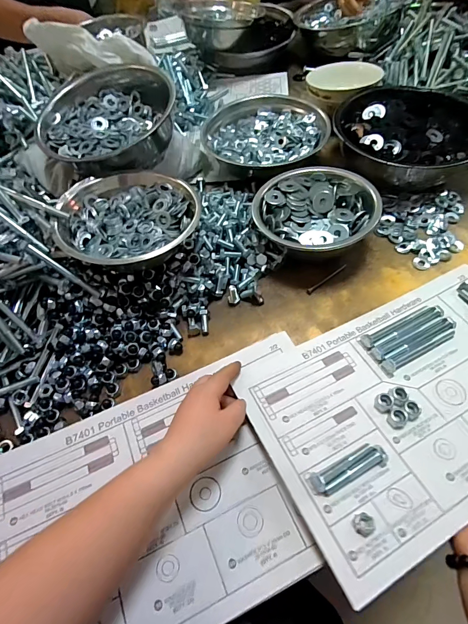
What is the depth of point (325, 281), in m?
0.485
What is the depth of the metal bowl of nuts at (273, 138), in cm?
61.0
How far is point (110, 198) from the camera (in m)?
0.425
